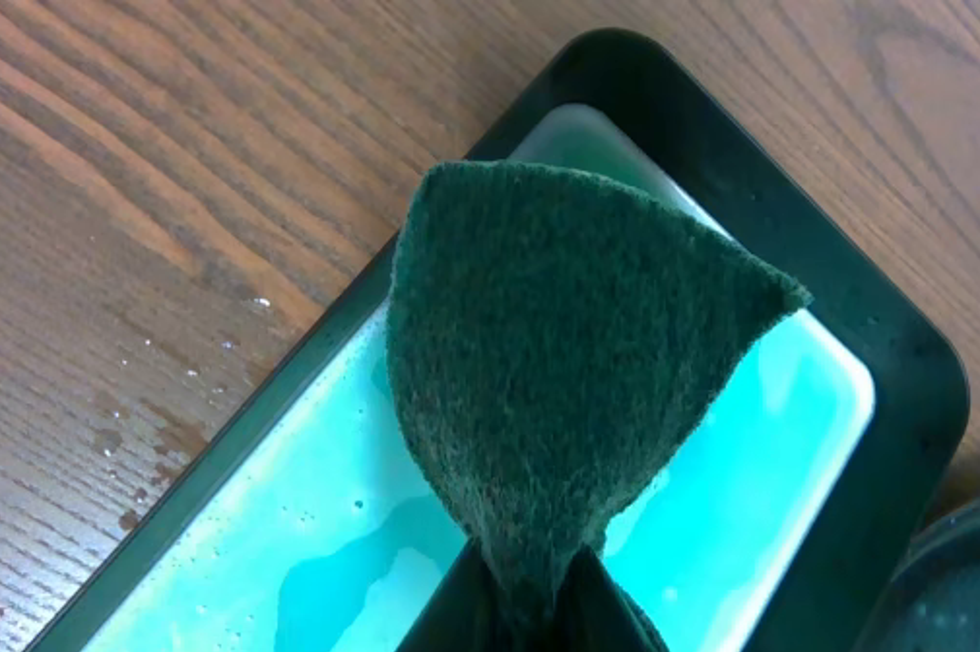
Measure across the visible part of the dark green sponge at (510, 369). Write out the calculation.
Real size: about 5.2 cm
Opposite edges: (425, 473), (650, 198)
Size in the image = sqrt((650 - 425)^2 + (473 - 198)^2) = 355 px
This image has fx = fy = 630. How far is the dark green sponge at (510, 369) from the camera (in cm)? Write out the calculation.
Distance = focal length * real size / size in the image = 630 * 5.2 / 355 = 9.2 cm
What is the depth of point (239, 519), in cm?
17.9
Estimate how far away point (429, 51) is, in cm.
21.2
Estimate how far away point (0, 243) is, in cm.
17.0
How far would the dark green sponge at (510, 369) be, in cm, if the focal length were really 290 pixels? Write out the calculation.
Distance = focal length * real size / size in the image = 290 * 5.2 / 355 = 4.2 cm
